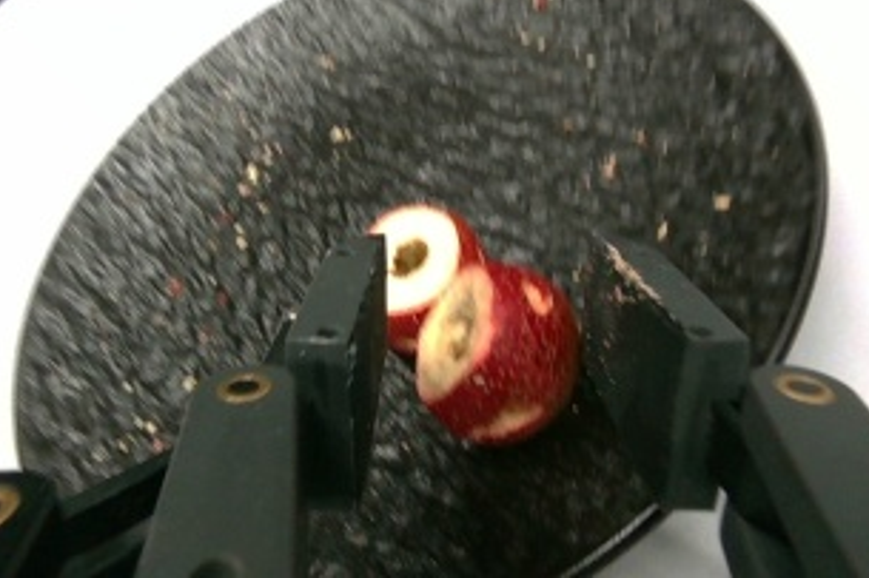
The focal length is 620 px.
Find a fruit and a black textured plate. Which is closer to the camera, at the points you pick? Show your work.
Fruit: pixel (500, 343), depth ~ 8.9 cm
Black textured plate: pixel (525, 75), depth ~ 17.3 cm
Comparison: 8.9 < 17.3
Closer: fruit
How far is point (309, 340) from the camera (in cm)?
6.9
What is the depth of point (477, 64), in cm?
18.3
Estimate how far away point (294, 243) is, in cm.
17.5
